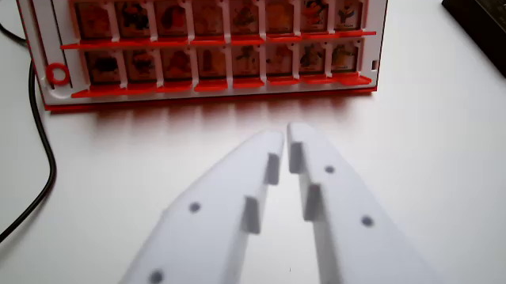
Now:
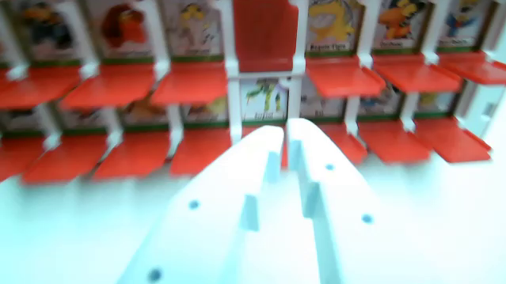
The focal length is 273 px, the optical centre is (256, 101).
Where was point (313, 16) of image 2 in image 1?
[268, 11]
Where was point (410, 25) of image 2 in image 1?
[319, 16]
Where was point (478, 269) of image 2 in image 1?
[380, 157]
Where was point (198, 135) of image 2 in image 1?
[207, 82]
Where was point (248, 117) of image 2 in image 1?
[236, 73]
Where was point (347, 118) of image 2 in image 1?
[293, 72]
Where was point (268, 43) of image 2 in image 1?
[246, 25]
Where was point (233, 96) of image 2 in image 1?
[228, 56]
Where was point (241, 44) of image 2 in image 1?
[233, 25]
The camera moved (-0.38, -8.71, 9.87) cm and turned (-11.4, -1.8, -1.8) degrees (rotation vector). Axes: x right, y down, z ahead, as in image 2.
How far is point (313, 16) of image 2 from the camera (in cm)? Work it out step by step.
Match in image 1: (268, 11)
Lens distortion: small
Corrected for the turn = (268, 11) rotated by (11.4, 1.8, 1.8) degrees = (282, -54)
Shift in y = -54 - 16 = -70 px
Pixels from centre = -54 - 101 = -155 px
Depth = (focal length * move down - pixels from centre * move ahead) / shift = (273 * (-8.71) - (-155) * 9.87) / (-70) = (-2377.83 - (-1529.85)) / (-70) = -847.98 / (-70) = 12.1 cm
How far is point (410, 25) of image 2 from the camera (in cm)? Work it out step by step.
Match in image 1: (319, 16)
Lens distortion: small
Corrected for the turn = (319, 16) rotated by (11.4, 1.8, 1.8) degrees = (338, -47)
Shift in x = 338 - 410 = -72 px
Pixels from centre = 338 - 256 = 82 px
Depth = (focal length * move right - pixels from centre * move ahead) / shift = (273 * (-0.38) - 82 * 9.87) / (-72) = (-103.74 - 809.34) / (-72) = -913.08 / (-72) = 12.7 cm
